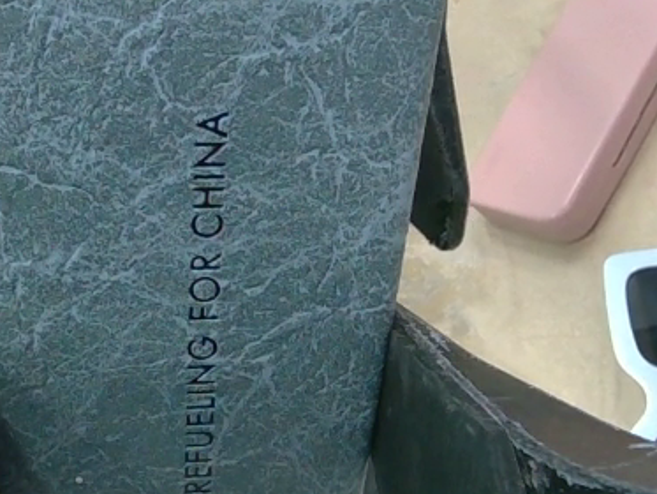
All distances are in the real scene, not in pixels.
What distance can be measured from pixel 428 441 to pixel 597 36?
38.5cm

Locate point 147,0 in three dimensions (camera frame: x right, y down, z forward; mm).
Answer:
(-23, -31, 94)

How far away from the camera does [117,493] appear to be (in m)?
0.122

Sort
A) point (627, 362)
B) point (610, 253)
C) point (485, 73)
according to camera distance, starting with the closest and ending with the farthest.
point (627, 362), point (610, 253), point (485, 73)

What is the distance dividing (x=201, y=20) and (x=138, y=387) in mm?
56

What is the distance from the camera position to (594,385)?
38.7 cm

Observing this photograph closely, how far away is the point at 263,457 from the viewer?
12.6 centimetres

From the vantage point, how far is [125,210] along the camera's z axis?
105mm

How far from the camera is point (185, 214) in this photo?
10.8 cm

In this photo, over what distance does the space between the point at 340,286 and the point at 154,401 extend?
0.034 meters

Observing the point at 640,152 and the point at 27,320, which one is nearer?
the point at 27,320

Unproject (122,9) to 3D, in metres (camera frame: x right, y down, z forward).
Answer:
(-0.026, -0.030, 0.094)

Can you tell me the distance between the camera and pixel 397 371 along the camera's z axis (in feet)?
0.398

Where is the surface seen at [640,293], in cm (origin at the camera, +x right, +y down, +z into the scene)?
(13.4, 2.0, 36.5)

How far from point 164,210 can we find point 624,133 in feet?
1.166

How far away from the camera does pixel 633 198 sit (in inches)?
16.48

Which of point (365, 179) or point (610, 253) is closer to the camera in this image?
point (365, 179)

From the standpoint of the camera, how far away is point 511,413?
0.306 ft

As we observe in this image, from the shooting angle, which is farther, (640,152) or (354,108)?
(640,152)

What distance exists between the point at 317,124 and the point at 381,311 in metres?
0.032

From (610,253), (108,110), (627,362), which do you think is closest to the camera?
(108,110)

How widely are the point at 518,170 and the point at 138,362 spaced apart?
347mm

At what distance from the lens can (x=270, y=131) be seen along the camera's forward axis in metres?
0.106
